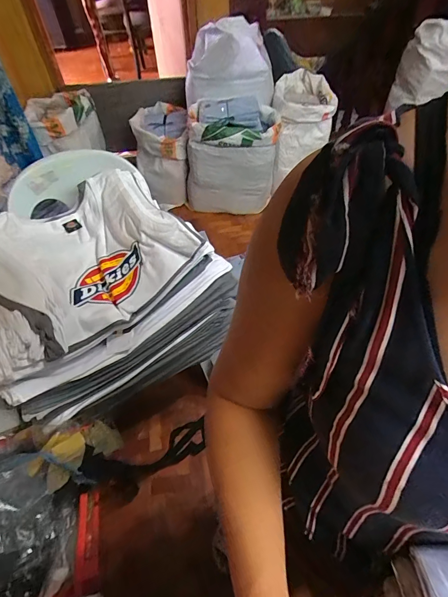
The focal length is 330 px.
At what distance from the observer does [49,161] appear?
863 mm

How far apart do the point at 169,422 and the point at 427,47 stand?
7.030 ft

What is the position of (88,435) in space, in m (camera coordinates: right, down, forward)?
(-0.319, 0.323, 0.780)

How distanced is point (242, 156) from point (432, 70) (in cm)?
102.3

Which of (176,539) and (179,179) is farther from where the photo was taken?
(179,179)

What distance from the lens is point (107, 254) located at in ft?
2.617

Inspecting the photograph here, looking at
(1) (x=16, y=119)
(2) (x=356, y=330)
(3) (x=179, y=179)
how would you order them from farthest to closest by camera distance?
(3) (x=179, y=179), (1) (x=16, y=119), (2) (x=356, y=330)

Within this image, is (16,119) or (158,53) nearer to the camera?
(16,119)

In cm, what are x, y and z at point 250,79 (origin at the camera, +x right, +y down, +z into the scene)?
(12.8, -105.1, 159.7)

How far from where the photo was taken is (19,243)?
74.5cm

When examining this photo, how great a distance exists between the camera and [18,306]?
639mm

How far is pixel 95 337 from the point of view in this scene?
69.8cm

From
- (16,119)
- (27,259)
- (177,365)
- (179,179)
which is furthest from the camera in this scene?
(179,179)

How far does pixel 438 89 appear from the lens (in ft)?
5.576

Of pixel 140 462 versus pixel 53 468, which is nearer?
pixel 53 468

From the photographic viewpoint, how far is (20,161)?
5.062 feet

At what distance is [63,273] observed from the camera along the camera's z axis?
0.752 metres

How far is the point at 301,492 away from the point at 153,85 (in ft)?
6.571

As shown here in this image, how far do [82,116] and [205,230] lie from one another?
81.7cm

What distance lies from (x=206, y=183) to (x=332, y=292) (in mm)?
1672

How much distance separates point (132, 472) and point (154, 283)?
711mm

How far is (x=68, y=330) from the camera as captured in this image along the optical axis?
0.668 metres

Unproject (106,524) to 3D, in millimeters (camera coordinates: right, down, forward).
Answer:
(-360, 691, 1015)
